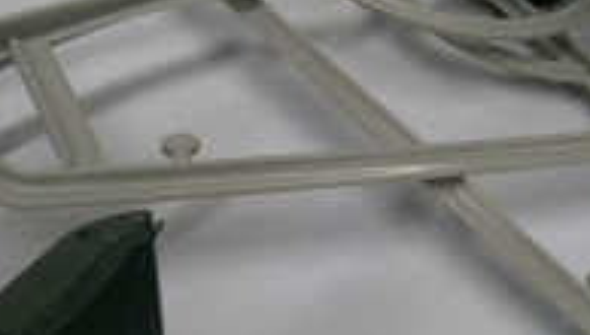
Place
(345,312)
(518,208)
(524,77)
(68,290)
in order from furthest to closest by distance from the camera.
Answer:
(524,77), (518,208), (345,312), (68,290)

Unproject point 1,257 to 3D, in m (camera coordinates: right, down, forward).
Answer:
(-0.078, 0.024, 0.182)

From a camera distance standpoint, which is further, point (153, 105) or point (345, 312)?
point (153, 105)

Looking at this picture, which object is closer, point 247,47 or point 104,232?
point 104,232

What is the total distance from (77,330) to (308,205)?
128 millimetres

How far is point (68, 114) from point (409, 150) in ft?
0.314

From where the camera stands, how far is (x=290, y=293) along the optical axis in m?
0.179

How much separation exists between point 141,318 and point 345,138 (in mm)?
135

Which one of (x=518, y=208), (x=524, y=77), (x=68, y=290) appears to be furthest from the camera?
(x=524, y=77)

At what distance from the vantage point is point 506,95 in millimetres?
235

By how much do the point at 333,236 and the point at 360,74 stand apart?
71 mm

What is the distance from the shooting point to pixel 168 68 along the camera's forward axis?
233 mm

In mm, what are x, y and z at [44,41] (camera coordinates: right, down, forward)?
(-73, -37, 204)

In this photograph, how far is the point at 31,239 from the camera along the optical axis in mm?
186

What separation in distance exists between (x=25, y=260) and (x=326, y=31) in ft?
0.434

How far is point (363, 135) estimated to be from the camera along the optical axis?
0.218m

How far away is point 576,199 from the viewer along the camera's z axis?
0.206m

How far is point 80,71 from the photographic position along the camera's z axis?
0.229 meters

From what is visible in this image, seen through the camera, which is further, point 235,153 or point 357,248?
point 235,153

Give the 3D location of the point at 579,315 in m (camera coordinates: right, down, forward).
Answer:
(0.076, 0.040, 0.169)

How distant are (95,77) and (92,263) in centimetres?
15.5

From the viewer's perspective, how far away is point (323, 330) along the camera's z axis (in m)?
0.173

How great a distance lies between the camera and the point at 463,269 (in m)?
0.187
